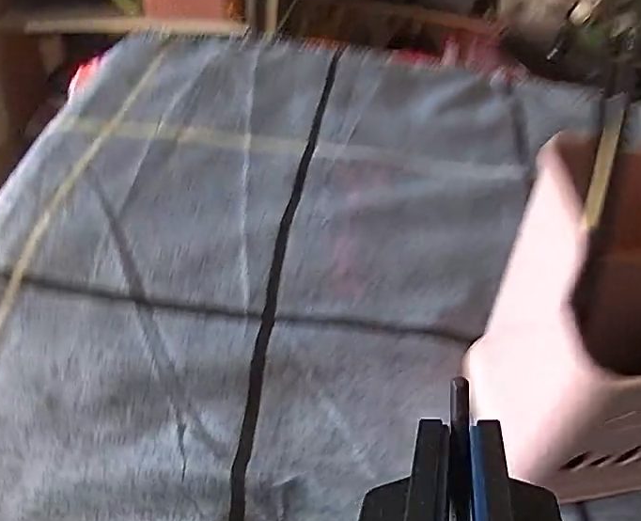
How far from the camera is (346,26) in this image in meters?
1.502

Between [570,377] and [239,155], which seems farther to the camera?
[239,155]

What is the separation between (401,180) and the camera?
39.7cm

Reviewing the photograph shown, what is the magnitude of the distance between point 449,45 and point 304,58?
3.431 feet

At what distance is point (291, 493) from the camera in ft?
0.812

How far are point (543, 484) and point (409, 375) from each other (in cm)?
8.9

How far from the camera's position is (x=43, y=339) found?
29.8 centimetres

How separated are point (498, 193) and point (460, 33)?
3.852 feet

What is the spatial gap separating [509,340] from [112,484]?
198 mm

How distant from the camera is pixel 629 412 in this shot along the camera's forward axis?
0.185 metres

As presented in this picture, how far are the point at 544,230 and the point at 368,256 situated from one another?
0.151m

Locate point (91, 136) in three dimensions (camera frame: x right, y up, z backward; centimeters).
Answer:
(-18.3, 9.5, -42.3)

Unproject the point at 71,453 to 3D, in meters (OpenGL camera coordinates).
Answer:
(-0.127, -0.090, -0.255)

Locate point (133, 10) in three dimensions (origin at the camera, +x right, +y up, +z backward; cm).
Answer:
(-45.5, 56.1, -119.8)

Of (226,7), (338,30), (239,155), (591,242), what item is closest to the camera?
(591,242)

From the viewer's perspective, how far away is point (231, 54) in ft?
1.670

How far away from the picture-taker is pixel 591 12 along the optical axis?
4.215ft

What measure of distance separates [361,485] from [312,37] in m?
1.438

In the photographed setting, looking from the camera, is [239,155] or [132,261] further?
[239,155]

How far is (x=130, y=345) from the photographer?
0.298 meters

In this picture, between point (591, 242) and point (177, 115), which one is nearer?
point (591, 242)

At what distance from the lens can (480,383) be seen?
11.23 inches

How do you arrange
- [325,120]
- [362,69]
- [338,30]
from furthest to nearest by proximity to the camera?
1. [338,30]
2. [362,69]
3. [325,120]
